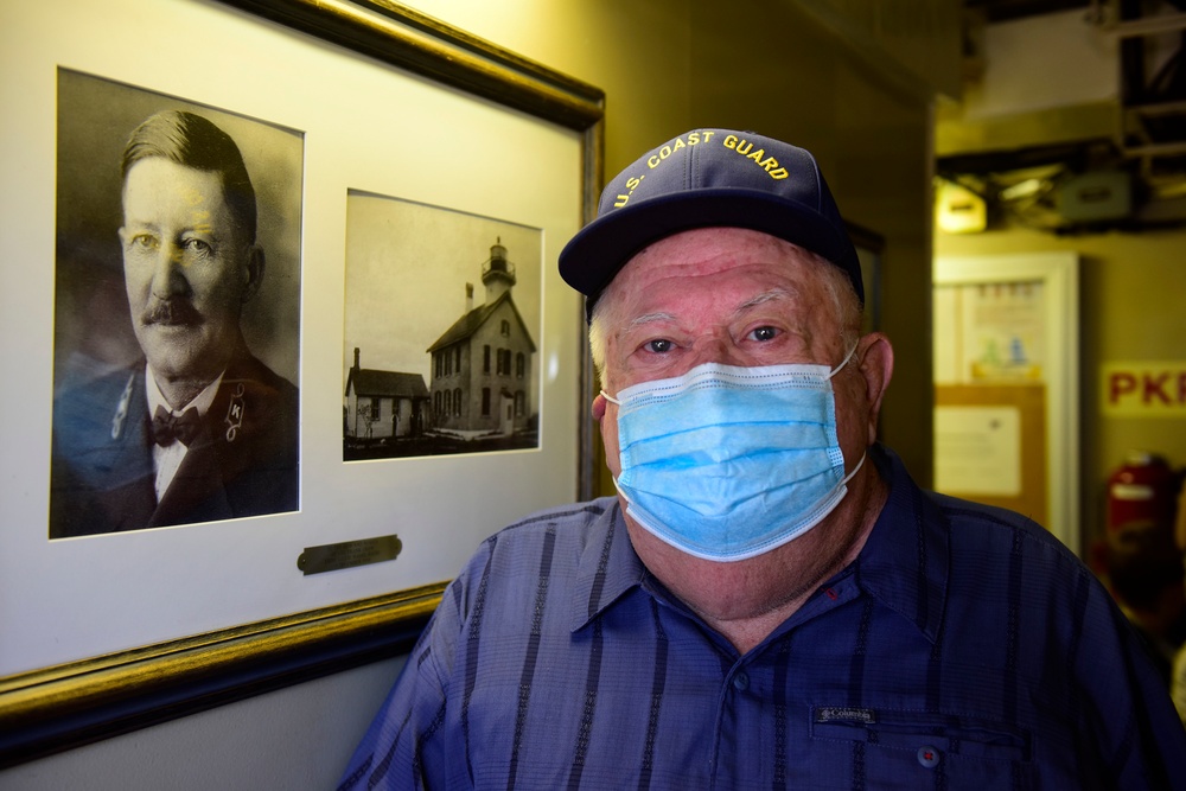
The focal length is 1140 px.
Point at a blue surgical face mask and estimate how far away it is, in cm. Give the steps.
Position in the image: (732, 455)
Opposite edges: (620, 472), (862, 455)
Size in the image = √((862 − 620)² + (472 − 455)²) = 243 px
True size ≈ 15.5 cm
Distance from the camera = focal length × true size / size in the image = 1140 × 15.5 / 243 = 72.7 cm
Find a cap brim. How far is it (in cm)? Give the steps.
Position in the image: (695, 214)
Opposite edges: (565, 247), (830, 223)
Size in the image = √((830 − 565)² + (247 − 223)²) = 266 px
True size ≈ 18.0 cm
Distance from the camera = focal length × true size / size in the image = 1140 × 18.0 / 266 = 77.1 cm
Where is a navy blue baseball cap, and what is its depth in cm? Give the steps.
Position in the image: (707, 203)
Opposite edges: (565, 246), (826, 189)
Size in the image = √((826 − 565)² + (246 − 189)²) = 267 px
True size ≈ 18.0 cm
Distance from the camera = focal length × true size / size in the image = 1140 × 18.0 / 267 = 76.9 cm
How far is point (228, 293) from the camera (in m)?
0.679
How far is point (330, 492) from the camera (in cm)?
74.1
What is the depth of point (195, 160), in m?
0.659
